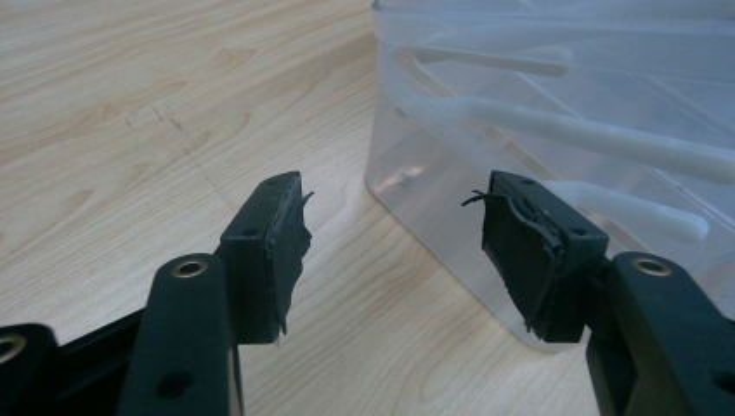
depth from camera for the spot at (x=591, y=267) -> 3.0 inches.
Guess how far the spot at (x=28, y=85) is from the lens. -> 10.9 inches.
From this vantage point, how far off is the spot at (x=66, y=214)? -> 8.9 inches.
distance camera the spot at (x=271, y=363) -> 7.7 inches.
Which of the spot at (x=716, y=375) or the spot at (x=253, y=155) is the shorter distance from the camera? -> The spot at (x=716, y=375).
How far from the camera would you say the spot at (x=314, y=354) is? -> 7.9 inches.
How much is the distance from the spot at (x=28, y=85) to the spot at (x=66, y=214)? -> 4.9 inches.
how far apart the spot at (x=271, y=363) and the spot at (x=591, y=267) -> 6.6 inches.
